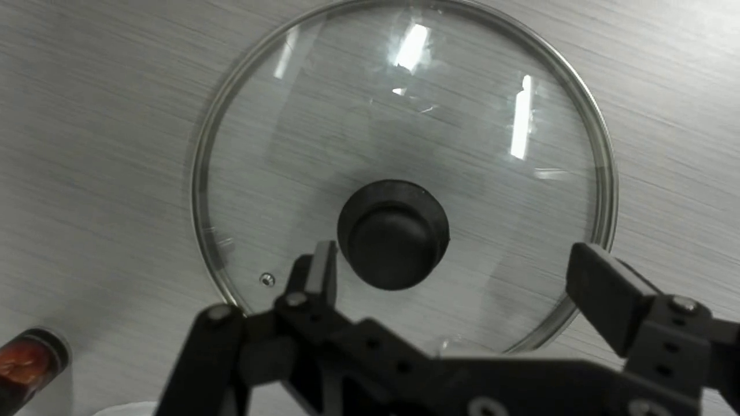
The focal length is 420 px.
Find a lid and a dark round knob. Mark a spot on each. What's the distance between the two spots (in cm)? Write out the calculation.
Lid: pixel (404, 136), depth ~ 24.8 cm
Dark round knob: pixel (394, 227), depth ~ 20.7 cm
Gap in the image plane ~ 5.2 cm
Depth gap = 24.8 - 20.7 = 4.1 cm
Straight-line distance = sqrt(gap in the image plane**2 + depth gap**2) = sqrt(5.2**2 + 4.1**2) = 6.6 cm
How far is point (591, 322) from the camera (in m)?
0.145
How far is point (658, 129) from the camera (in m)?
0.236
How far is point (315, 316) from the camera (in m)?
0.109
